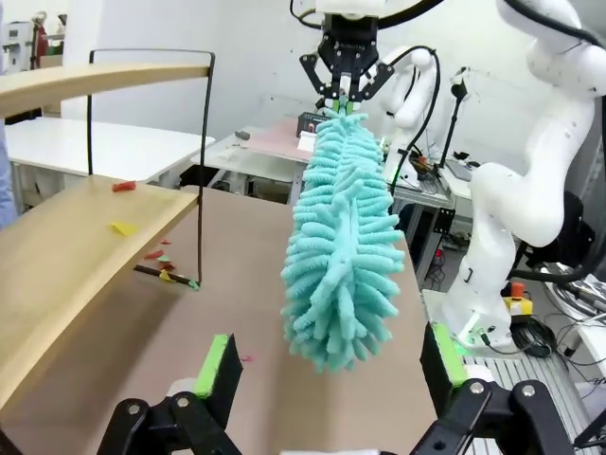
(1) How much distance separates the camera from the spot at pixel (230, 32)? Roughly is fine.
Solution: Roughly 287 centimetres
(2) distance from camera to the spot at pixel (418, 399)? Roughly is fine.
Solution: Roughly 41 centimetres
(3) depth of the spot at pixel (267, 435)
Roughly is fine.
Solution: Roughly 34 centimetres
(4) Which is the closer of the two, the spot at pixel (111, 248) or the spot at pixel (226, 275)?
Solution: The spot at pixel (111, 248)
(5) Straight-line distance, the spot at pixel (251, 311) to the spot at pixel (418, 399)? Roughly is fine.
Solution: Roughly 28 centimetres
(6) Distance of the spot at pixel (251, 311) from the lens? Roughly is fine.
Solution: Roughly 51 centimetres
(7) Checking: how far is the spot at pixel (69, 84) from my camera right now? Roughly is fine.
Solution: Roughly 17 centimetres
